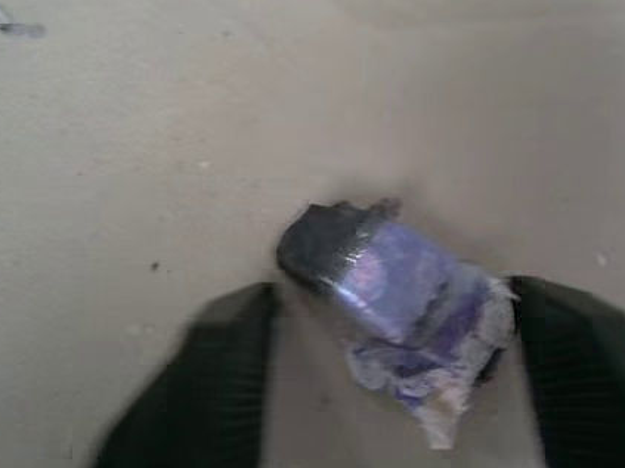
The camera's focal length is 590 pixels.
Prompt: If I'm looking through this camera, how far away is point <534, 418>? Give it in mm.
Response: 90

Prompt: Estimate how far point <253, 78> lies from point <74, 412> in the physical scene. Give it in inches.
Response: 2.7

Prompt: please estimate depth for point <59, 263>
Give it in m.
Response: 0.104

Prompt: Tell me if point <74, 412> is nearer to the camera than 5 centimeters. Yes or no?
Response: no

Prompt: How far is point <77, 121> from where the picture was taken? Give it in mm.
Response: 114

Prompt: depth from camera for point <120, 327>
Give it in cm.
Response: 10.0

